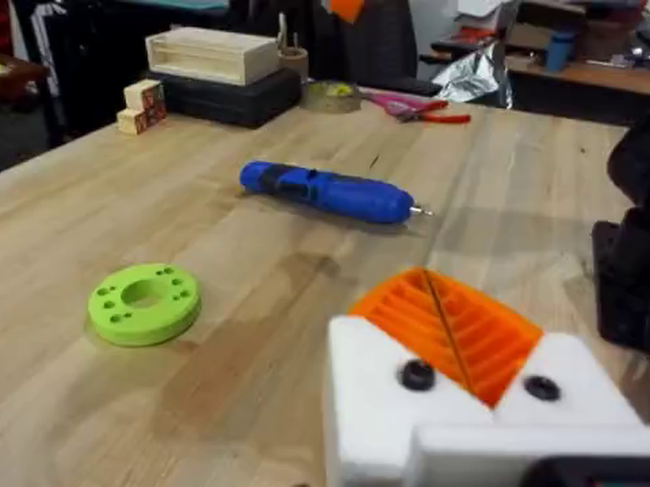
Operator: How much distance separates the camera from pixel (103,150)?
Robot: 68.5 centimeters.
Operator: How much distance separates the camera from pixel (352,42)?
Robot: 151.1 centimeters.
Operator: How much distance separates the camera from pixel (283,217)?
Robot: 55.7 centimeters.
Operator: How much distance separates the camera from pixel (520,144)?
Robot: 78.0 centimeters.
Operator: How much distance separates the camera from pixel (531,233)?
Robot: 55.3 centimeters.
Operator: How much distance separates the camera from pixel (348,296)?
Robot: 44.6 centimeters.
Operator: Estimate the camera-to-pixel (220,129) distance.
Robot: 77.4 centimeters.
